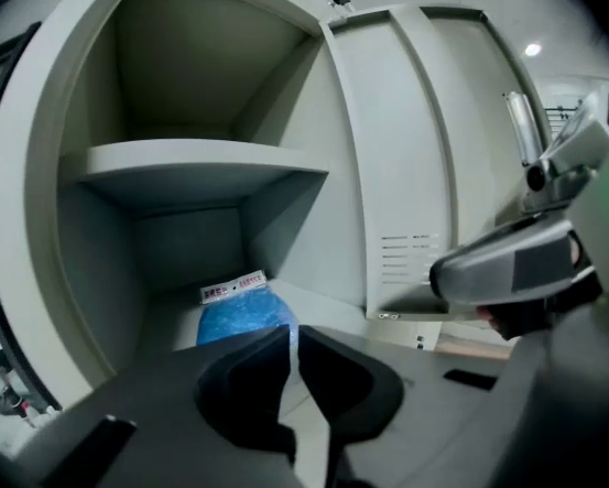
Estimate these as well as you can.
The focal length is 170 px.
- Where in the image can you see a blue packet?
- <246, 315>
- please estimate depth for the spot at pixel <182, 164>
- ~10.3 cm
